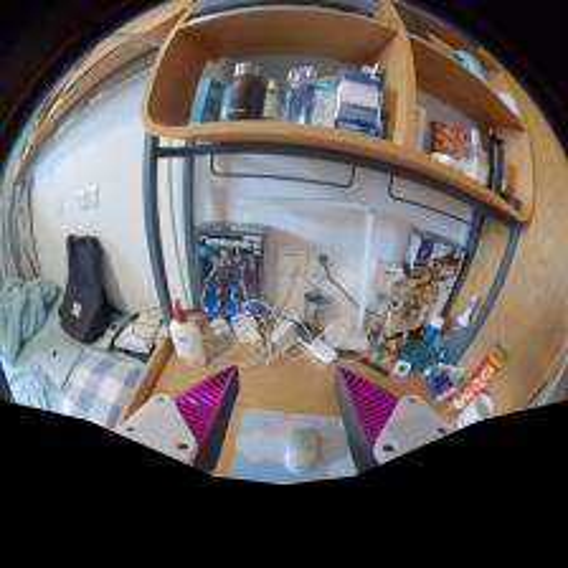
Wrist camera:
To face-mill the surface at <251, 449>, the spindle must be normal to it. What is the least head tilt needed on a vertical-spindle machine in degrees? 2 degrees
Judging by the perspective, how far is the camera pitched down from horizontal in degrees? 32 degrees
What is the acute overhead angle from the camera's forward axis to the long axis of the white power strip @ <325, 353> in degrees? 49 degrees
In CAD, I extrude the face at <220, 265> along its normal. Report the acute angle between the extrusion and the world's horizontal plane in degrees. 0 degrees
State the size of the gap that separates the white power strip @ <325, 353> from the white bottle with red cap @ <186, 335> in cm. 26 cm
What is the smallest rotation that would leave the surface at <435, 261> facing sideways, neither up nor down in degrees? 1 degree
